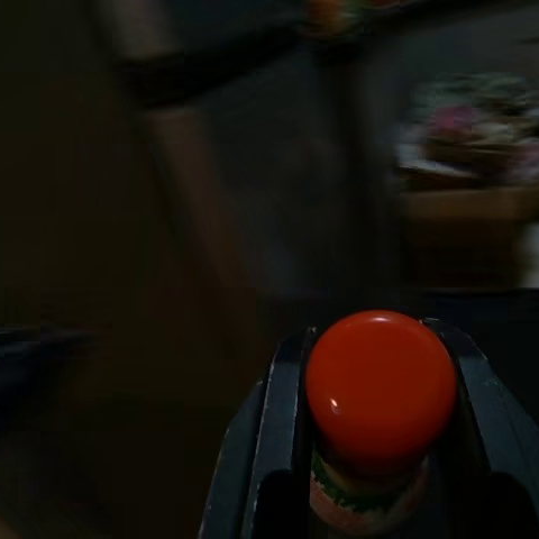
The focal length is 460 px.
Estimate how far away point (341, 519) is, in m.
0.10
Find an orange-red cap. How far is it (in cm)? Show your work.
Pixel: (381, 384)
Edges: (353, 314), (410, 458)
Size in the image = √((410 - 353)² + (458 - 314)²) = 155 px
True size ≈ 2.6 cm
Depth = focal length · true size / size in the image = 460 · 2.6 / 155 = 7.7 cm
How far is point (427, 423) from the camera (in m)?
0.07
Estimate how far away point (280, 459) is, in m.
0.07
